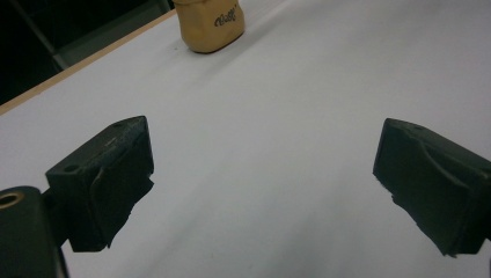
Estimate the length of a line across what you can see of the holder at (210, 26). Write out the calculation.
Real span ≈ 8.2 cm
Opposite edges: (180, 27), (244, 27)
Span in the image = 244 − 180 = 64 px
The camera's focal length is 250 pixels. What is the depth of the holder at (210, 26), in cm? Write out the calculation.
Distance from the camera = focal length × real span / span in the image = 250 × 8.2 / 64 = 32.0 cm
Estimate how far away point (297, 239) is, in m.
0.137
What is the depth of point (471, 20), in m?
0.245
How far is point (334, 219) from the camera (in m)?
0.140
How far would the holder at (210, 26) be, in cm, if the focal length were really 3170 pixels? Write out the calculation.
Distance from the camera = focal length × real span / span in the image = 3170 × 8.2 / 64 = 406.2 cm
